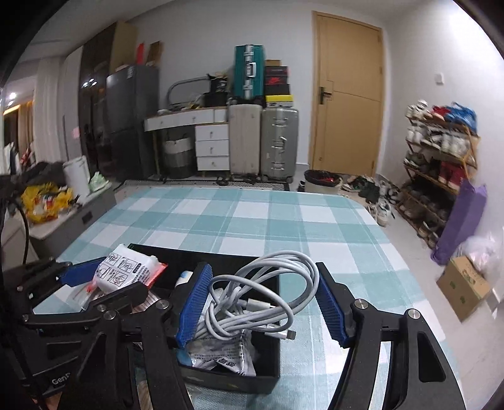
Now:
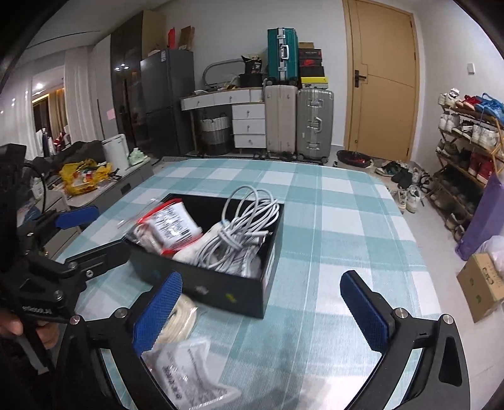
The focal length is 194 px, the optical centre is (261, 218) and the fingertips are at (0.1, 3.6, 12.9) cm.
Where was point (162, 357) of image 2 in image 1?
out of view
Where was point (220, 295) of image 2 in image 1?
[218, 383]
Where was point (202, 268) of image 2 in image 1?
[197, 368]
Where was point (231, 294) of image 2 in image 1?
[234, 386]
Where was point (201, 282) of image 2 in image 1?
[194, 375]
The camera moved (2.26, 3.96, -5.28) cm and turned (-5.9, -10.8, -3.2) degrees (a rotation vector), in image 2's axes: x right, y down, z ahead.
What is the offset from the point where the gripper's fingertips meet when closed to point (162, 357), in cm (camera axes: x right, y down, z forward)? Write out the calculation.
Same point in image 1: out of view, so can't triangulate
Estimated depth ≈ 13.2 cm
Right of the camera ≈ -9.5 cm
Down from the camera ≈ 13.4 cm
Offset = (right, down, depth) − fingertips = (-9.5, 13.4, 13.2) − (0.1, 3.6, 12.9) = (-9.6, 9.8, 0.3) cm
Would the fingertips close on that exact spot? no
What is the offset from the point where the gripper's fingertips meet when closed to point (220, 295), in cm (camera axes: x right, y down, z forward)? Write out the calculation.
Same point in image 1: (218, 383)
Lens distortion: too large to triangulate
Estimated depth ≈ 17.8 cm
Right of the camera ≈ -4.1 cm
Down from the camera ≈ 7.6 cm
Offset = (right, down, depth) − fingertips = (-4.1, 7.6, 17.8) − (0.1, 3.6, 12.9) = (-4.2, 4.0, 4.9) cm
Would the fingertips close on that exact spot? no
